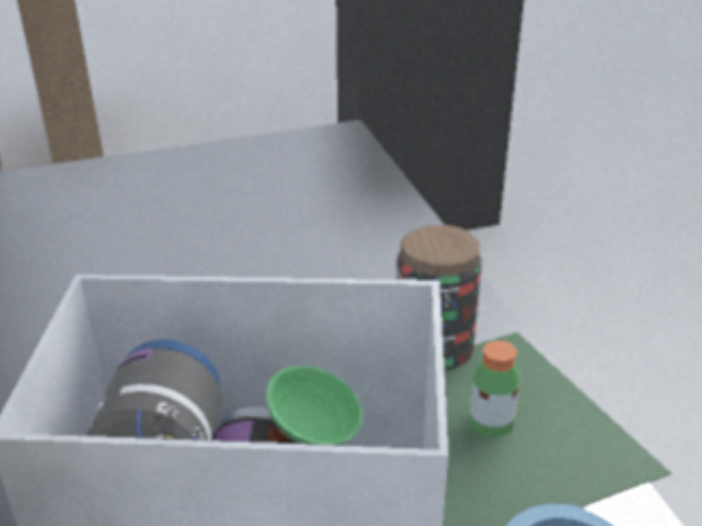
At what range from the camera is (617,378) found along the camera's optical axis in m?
2.02

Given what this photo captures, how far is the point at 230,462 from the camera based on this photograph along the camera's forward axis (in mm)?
569

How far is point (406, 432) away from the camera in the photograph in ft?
2.65

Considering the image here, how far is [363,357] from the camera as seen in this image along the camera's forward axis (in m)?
0.76

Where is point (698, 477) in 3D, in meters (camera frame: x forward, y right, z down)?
(1.759, 0.673, 0.419)

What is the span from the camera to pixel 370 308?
0.74 m

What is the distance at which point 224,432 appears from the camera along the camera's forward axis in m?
0.68

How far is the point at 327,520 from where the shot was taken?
59.3 centimetres

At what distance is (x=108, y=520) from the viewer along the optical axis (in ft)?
1.99

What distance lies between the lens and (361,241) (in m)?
1.22
